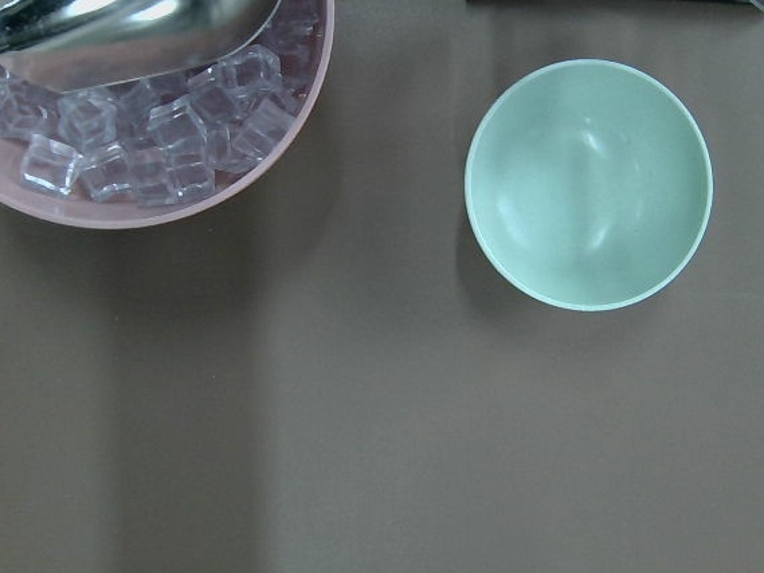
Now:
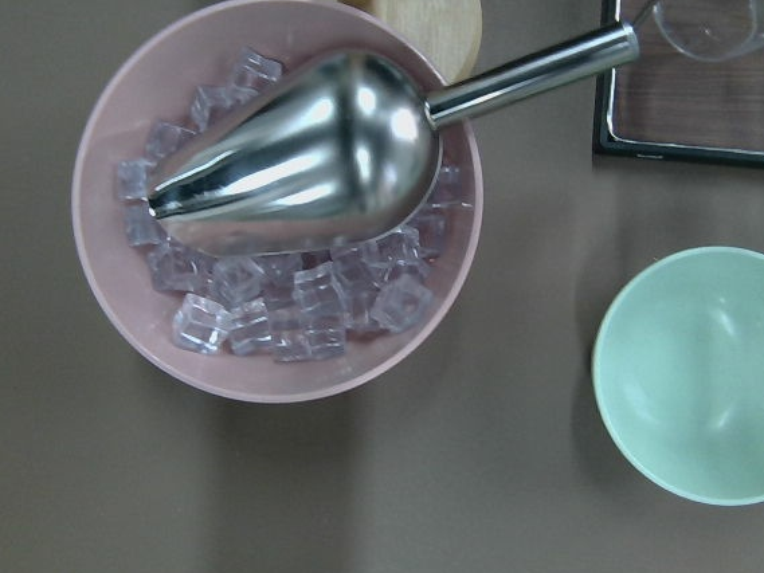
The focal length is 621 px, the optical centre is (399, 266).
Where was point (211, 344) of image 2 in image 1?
[66, 188]
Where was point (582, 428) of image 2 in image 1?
[468, 265]
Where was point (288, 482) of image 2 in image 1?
[174, 343]
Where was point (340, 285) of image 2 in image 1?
[200, 118]
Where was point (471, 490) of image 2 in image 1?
[363, 334]
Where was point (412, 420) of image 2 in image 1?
[299, 271]
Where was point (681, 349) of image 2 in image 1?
[559, 179]
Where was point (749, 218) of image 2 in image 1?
[622, 47]
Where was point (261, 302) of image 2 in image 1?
[117, 145]
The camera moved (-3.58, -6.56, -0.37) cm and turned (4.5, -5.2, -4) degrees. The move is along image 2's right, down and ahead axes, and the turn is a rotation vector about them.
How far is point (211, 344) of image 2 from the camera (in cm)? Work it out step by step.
Match in image 1: (66, 188)
Lens distortion: small
With the camera's turn undone = (66, 188) rotated by (-4.5, 5.2, 4) degrees = (142, 219)
Parallax in y = 219 - 344 = -125 px
Pixels from centre = 219 - 266 = -47 px
Depth = (focal length · move down - pixels from centre · move ahead) / parallax = (621 · (-6.56) - (-47) · (-0.37)) / (-125) = (-4073.76 - 17.39) / (-125) = -4091.15 / (-125) = 32.7 cm
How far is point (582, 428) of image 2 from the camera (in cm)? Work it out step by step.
Match in image 1: (468, 265)
Lens distortion: small
With the camera's turn undone = (468, 265) rotated by (-4.5, 5.2, 4) degrees = (524, 321)
Parallax in y = 321 - 428 = -107 px
Pixels from centre = 321 - 266 = 55 px
Depth = (focal length · move down - pixels from centre · move ahead) / parallax = (621 · (-6.56) - 55 · (-0.37)) / (-107) = (-4073.76 - (-20.35)) / (-107) = -4053.41 / (-107) = 37.9 cm
